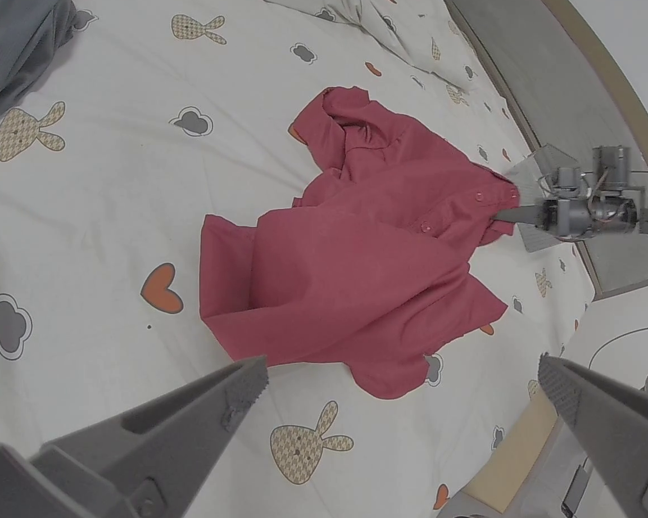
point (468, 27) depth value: 34.6 inches
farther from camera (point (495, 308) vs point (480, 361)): Point (480, 361)
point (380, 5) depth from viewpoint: 18.4 inches
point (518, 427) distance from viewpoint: 15.2 inches
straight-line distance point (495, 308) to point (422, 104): 18.2 inches
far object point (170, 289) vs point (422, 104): Point (422, 104)
